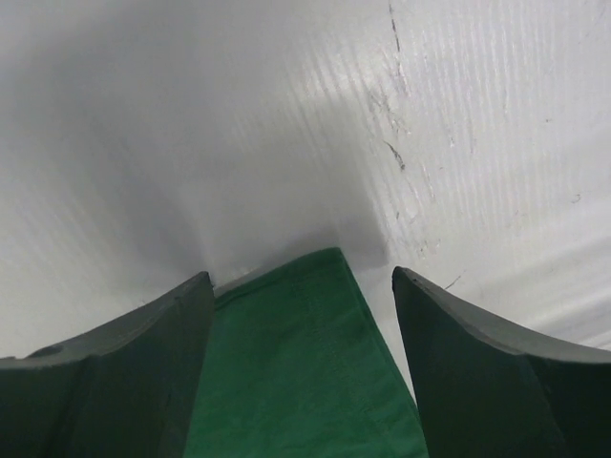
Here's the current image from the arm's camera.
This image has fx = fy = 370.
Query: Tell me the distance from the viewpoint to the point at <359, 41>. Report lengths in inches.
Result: 4.8 in.
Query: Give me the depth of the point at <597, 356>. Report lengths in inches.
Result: 2.5 in.
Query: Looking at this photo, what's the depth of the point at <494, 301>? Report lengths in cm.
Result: 17.6 cm.
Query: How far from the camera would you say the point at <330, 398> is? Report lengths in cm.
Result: 18.8 cm.
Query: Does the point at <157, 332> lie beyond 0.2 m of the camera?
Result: No.
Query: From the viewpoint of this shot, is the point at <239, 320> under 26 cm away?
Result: Yes.
